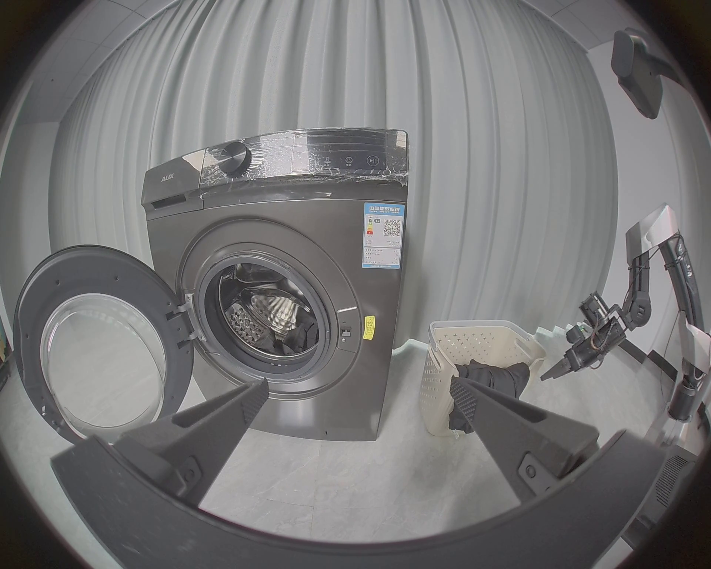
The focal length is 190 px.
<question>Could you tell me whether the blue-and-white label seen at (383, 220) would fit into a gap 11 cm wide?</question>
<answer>yes</answer>
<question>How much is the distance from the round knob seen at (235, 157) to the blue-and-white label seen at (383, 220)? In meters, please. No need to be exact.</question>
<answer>approx 0.28 m</answer>
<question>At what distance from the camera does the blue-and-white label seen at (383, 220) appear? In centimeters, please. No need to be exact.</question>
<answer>Approximately 31 cm.</answer>
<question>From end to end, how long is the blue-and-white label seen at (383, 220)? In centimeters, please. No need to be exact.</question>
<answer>Probably 11 cm.</answer>
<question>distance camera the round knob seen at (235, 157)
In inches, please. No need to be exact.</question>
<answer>I'd estimate 10 in.</answer>
